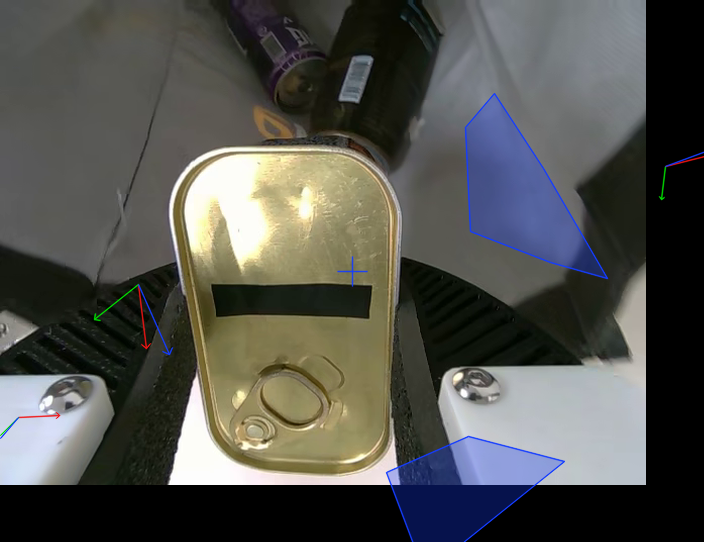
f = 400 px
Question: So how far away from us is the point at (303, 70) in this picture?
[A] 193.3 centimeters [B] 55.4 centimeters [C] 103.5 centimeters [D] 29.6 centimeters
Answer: D

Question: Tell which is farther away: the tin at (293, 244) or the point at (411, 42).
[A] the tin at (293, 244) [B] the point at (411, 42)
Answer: B

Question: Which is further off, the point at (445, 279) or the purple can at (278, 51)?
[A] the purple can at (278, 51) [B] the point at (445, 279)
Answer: A

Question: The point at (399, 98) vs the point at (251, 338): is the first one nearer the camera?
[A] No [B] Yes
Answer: A

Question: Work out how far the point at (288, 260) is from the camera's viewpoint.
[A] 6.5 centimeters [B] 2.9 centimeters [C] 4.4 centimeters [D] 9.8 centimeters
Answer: D

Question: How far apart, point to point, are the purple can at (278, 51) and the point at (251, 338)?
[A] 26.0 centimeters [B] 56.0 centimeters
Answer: A

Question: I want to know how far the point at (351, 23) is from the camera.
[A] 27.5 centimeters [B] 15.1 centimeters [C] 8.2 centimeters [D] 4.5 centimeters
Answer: A

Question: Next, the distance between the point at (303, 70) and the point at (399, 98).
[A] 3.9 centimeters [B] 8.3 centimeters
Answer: B

